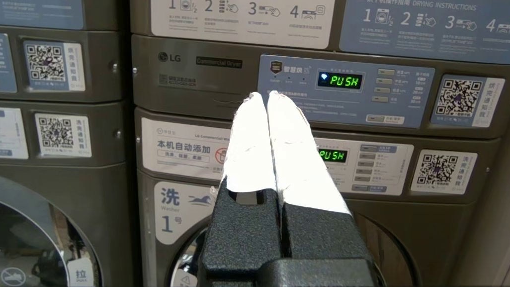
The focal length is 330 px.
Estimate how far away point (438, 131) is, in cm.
56.0
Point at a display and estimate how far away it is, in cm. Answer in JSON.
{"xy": [329, 79], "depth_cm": 52.6}
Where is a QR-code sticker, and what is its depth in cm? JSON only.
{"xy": [62, 129], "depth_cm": 61.4}
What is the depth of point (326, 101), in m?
0.538
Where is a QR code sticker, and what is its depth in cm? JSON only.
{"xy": [460, 91], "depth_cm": 53.6}
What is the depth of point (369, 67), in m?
0.516
